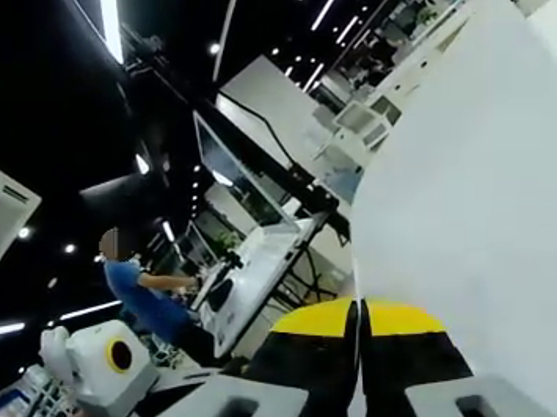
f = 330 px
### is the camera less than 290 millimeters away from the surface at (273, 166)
No

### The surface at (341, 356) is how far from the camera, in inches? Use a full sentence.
In this image, the depth of the surface at (341, 356) is roughly 3.3 inches.

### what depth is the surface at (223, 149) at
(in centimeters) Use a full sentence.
Relative to the camera, the surface at (223, 149) sits at a depth of 50.1 centimeters.

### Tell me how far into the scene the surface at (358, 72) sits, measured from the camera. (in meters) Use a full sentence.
From where the picture was taken, the surface at (358, 72) is about 4.772 meters away.

